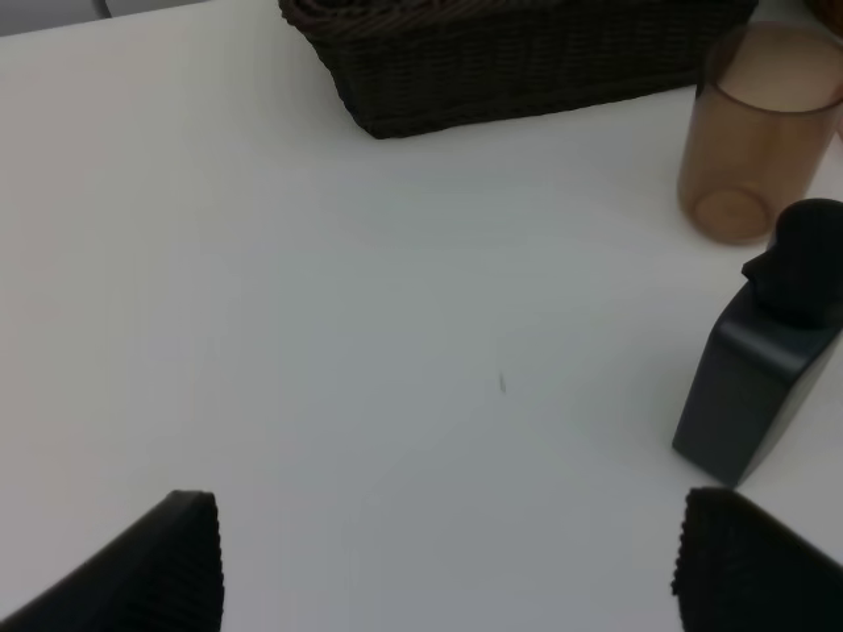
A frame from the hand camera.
### How much reach is still needed along the approach axis to get level with the translucent brownish-pink cup at column 744, row 171 in inches? A rough figure will do.
11 inches

### If I'm looking through this camera, how far away is the dark basket at column 419, row 66 in inches? A rough figure will do.
18 inches

### aim check on the dark basket at column 419, row 66, tolerance 0.7 inches
Return a boolean.
false

### Lateral offset direction of the translucent brownish-pink cup at column 744, row 171 relative to the TCP: left or right?
right

